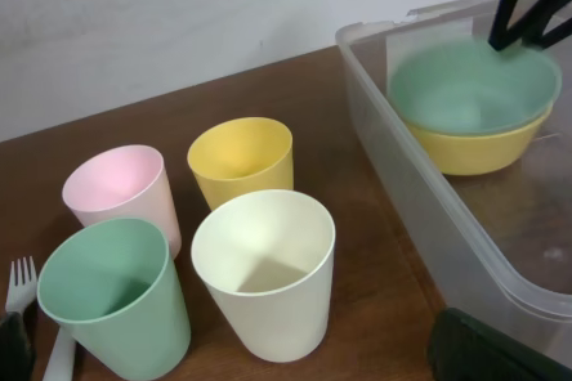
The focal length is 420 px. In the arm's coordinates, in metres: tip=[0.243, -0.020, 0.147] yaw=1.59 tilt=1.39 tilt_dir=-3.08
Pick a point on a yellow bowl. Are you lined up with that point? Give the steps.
Yellow bowl: pixel (472, 147)
Going straight down, the gripper lands: below the image
Offset right in the image ≈ 0.160 m
Offset up in the image ≈ 0.221 m
Image right, in the arm's axes = (cos(yaw), sin(yaw)) = (cos(1.59), sin(1.59)) = (-0.019, 1.000)
Image up, in the arm's axes = (-sin(yaw), cos(yaw)) = (-1.000, -0.019)
Move = offset right × image right + offset up × image up = 0.160 × (-0.019, 1.000) + 0.221 × (-1.000, -0.019) = (-0.224, 0.156) m
New position = tip + move = (0.243, -0.020) + (-0.224, 0.156) = (0.019, 0.136) m
Length of the move = √((-0.224)² + 0.156²) = 0.273 m
Lined up (within 0.02 m)? 0.273 ≥ 0.02, so no
